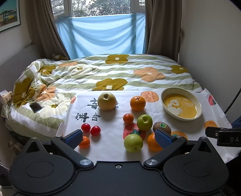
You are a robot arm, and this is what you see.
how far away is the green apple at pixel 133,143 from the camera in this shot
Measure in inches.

11 inches

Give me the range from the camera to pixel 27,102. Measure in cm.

74 centimeters

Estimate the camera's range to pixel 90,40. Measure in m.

1.44 meters

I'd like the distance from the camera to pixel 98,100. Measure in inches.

16 inches

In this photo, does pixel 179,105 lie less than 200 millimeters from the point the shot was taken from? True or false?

false

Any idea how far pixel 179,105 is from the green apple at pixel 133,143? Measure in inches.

11 inches

